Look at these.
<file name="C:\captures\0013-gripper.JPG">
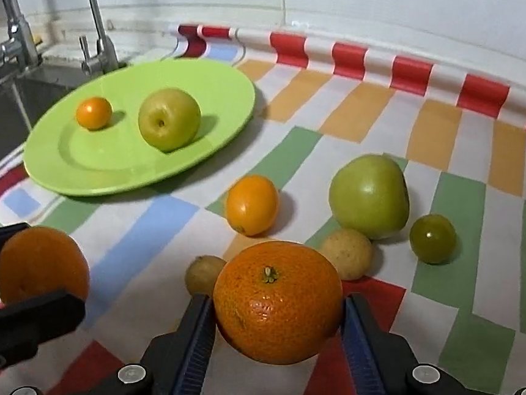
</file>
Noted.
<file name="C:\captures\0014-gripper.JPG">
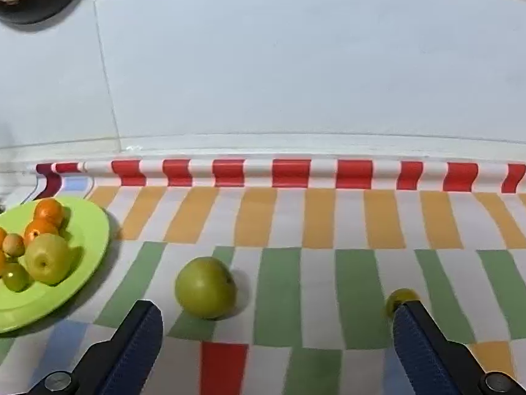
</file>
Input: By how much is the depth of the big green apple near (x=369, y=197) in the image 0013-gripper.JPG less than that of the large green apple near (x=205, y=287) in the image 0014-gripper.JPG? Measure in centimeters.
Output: 7.5 centimetres
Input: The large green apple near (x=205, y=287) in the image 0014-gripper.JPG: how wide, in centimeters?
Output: around 4.9 centimetres
